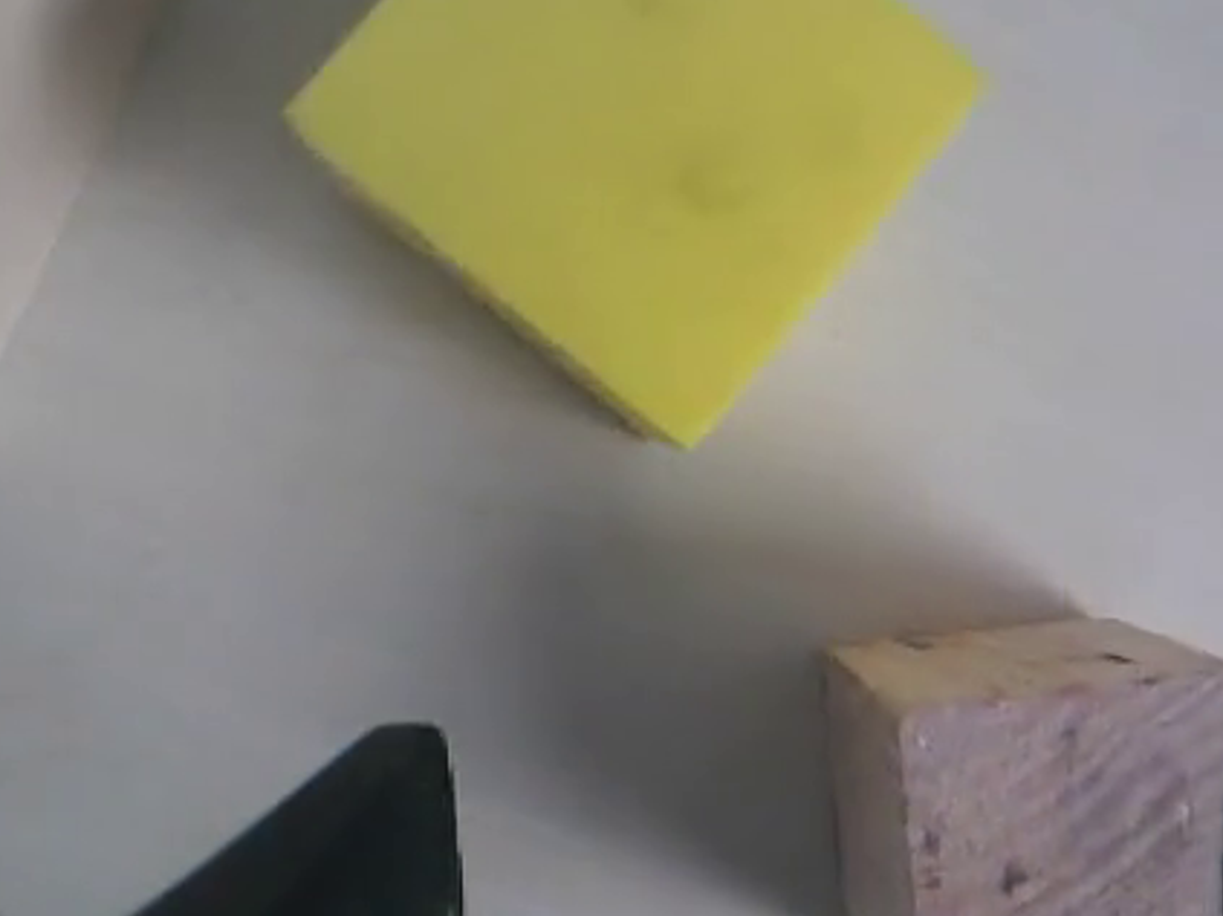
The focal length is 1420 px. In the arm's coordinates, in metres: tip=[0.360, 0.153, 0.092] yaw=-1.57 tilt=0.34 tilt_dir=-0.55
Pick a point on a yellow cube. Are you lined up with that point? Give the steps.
Yellow cube: at (628, 93)
Going straight down, the gripper lands at: (699, 585)
Offset right in the image ≈ -0.015 m
Offset up in the image ≈ 0.069 m
Image right, in the arm's axes = (cos(yaw), sin(yaw)) = (cos(-1.57), sin(-1.57)) = (0.001, -1.000)
Image up, in the arm's axes = (-sin(yaw), cos(yaw)) = (1.000, 0.001)
Move = offset right × image right + offset up × image up = -0.015 × (0.001, -1.000) + 0.069 × (1.000, 0.001) = (0.069, 0.015) m
Target = tip + move = (0.360, 0.153) + (0.069, 0.015) = (0.429, 0.168) m
Length of the move = √(0.069² + 0.015²) = 0.071 m
Lined up (within 0.02 m)? 0.071 ≥ 0.02, so no
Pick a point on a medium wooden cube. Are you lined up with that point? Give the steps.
Medium wooden cube: at (1053, 871)
Going straight down, the gripper lands at: (699, 585)
Offset right in the image ≈ 0.041 m
Offset up in the image ≈ -0.029 m
Image right, in the arm's axes = (cos(yaw), sin(yaw)) = (cos(-1.57), sin(-1.57)) = (0.001, -1.000)
Image up, in the arm's axes = (-sin(yaw), cos(yaw)) = (1.000, 0.001)
Move = offset right × image right + offset up × image up = 0.041 × (0.001, -1.000) + (-0.029) × (1.000, 0.001) = (-0.029, -0.041) m
Target = tip + move = (0.360, 0.153) + (-0.029, -0.041) = (0.331, 0.112) m
Length of the move = √((-0.029)² + (-0.041)²) = 0.050 m
Lined up (within 0.02 m)? 0.050 ≥ 0.02, so no
